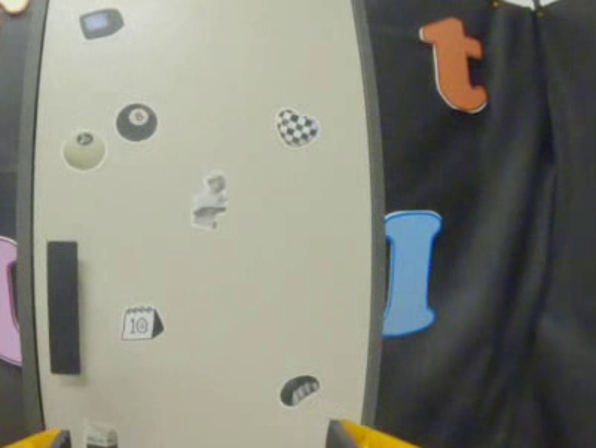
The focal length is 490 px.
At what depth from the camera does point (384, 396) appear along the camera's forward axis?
107.4cm

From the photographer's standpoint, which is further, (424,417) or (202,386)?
(424,417)

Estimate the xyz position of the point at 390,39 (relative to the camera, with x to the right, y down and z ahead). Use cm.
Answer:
(23.4, -49.4, 106.8)

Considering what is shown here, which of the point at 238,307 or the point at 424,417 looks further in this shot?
the point at 424,417

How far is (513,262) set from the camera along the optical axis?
116.3 centimetres

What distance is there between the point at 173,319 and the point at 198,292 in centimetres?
3.9

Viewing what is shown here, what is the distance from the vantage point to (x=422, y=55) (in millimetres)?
1092

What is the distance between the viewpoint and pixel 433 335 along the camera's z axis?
1102 millimetres

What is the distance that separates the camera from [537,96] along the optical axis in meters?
1.19

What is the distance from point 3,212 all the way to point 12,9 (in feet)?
1.59

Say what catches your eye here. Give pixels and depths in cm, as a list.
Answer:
- tall cabinet [205, 268]: 45.8 cm
- dark vertical handle [63, 307]: 40.4 cm

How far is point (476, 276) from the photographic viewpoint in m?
1.13

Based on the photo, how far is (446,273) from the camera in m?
1.11

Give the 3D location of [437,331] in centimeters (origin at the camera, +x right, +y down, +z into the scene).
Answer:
(34.1, 28.3, 110.5)

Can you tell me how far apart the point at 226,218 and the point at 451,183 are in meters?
0.79

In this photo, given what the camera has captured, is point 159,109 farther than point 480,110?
No

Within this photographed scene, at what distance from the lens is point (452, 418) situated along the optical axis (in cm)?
114.3

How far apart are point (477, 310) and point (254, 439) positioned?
813 mm
